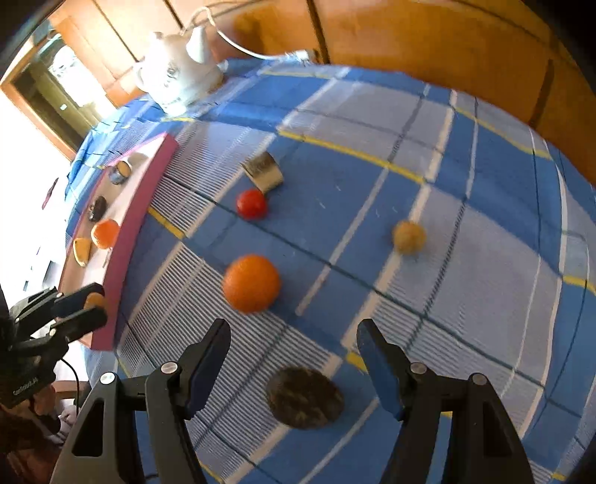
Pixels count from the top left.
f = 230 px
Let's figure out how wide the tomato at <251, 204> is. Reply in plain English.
Edge to edge, the tomato at <251, 204> spans 2.7cm.
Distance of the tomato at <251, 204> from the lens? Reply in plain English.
Relative to the camera, the tomato at <251, 204> sits at a depth of 17.8cm.
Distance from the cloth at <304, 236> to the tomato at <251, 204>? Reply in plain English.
The cloth at <304, 236> lies at a distance from the tomato at <251, 204> of about 4.9cm.
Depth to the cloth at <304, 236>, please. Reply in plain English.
The depth of the cloth at <304, 236> is 17.7cm.
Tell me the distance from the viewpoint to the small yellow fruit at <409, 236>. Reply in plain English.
The z-distance from the camera to the small yellow fruit at <409, 236> is 13.9cm.
